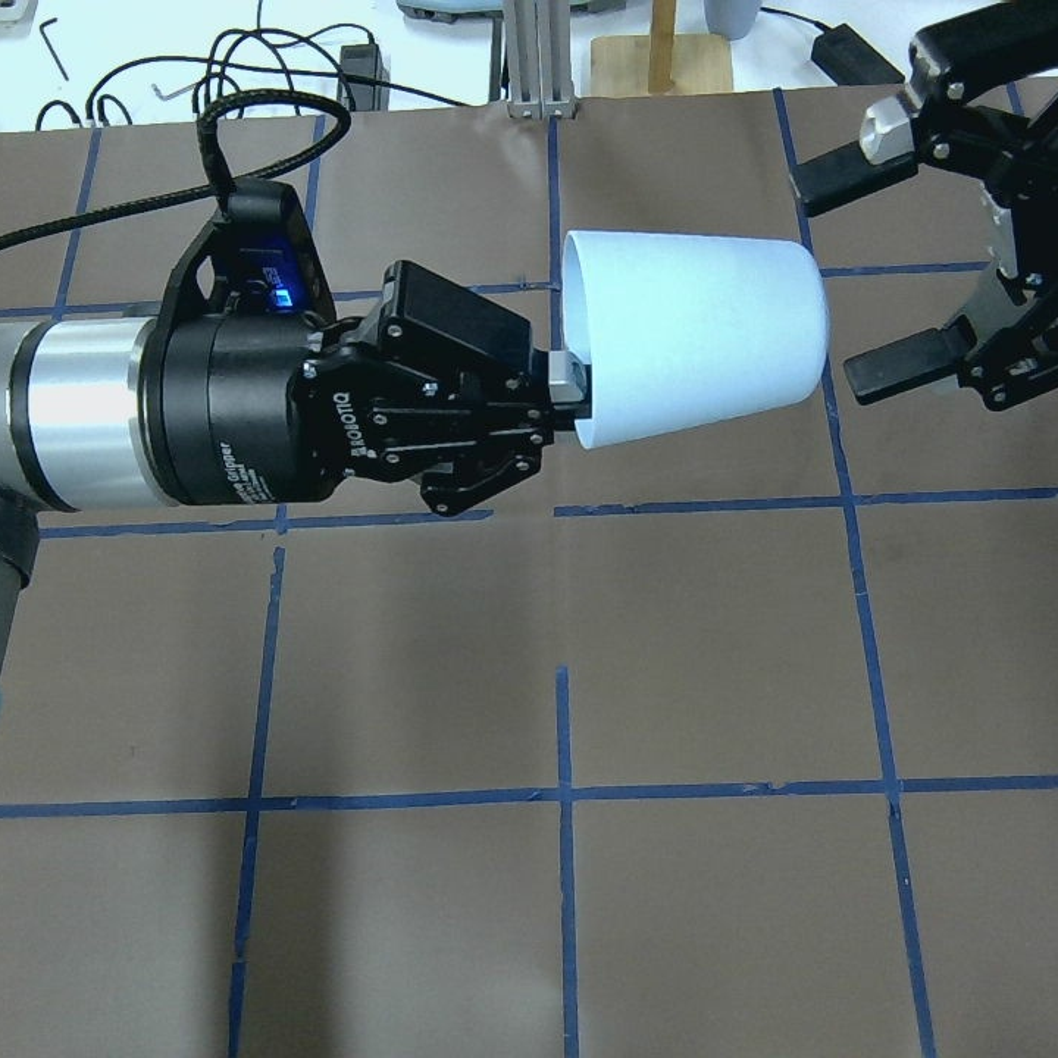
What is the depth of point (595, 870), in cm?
76.2
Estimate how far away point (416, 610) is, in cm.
85.8
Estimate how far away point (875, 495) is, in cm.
87.2
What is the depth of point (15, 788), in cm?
80.6
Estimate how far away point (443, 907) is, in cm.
75.7
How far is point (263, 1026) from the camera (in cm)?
72.8
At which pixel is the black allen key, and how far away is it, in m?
(47, 41), 1.281 m
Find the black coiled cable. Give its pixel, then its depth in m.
(240, 50), 1.220 m
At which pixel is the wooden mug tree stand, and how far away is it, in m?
(664, 60), 1.146 m
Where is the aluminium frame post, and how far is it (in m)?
(540, 33), 0.973 m
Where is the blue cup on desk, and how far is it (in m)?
(729, 19), 1.179 m
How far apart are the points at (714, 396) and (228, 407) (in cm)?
17.4
